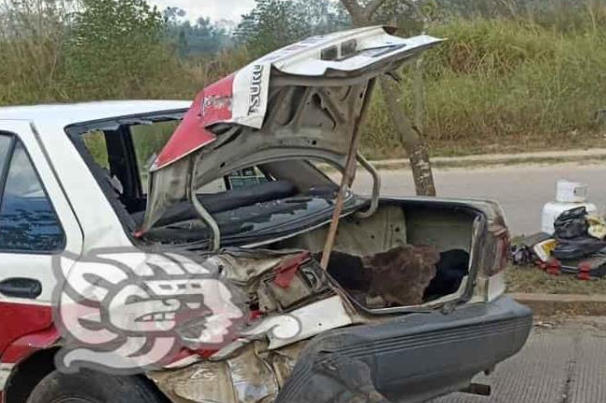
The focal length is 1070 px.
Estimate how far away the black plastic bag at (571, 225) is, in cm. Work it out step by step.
Edge pixels: (553, 223), (590, 223)
True size ~ 26.2 cm
Apparent size = 590 - 553 = 37 px
Distance from the camera = focal length * true size / apparent size = 1070 * 26.2 / 37 = 757.7 cm
